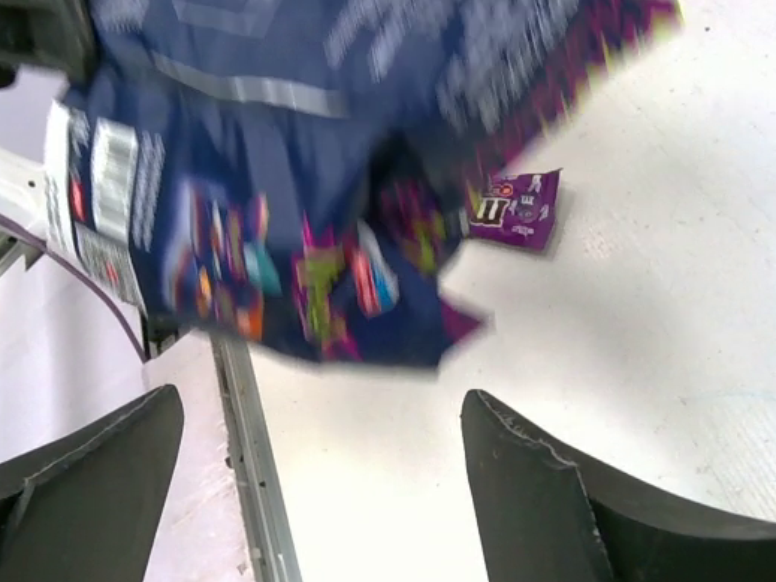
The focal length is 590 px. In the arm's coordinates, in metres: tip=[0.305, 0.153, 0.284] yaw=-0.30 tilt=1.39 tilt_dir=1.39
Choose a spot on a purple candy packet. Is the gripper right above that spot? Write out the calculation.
Purple candy packet: at (513, 213)
Where the gripper would land: (579, 535)
Error right in the image ≈ -0.004 m
Error up in the image ≈ 0.230 m
Image right, in the arm's axes = (cos(yaw), sin(yaw)) = (cos(-0.30), sin(-0.30)) = (0.955, -0.296)
Image up, in the arm's axes = (-sin(yaw), cos(yaw)) = (0.296, 0.955)
Move = error right × image right + error up × image up = -0.004 × (0.955, -0.296) + 0.230 × (0.296, 0.955) = (0.064, 0.221) m
Goal = tip + move = (0.305, 0.153) + (0.064, 0.221) = (0.369, 0.374) m
Distance to move = √(0.064² + 0.221²) = 0.230 m
Lined up (within 0.02 m)? 0.230 ≥ 0.02, so no
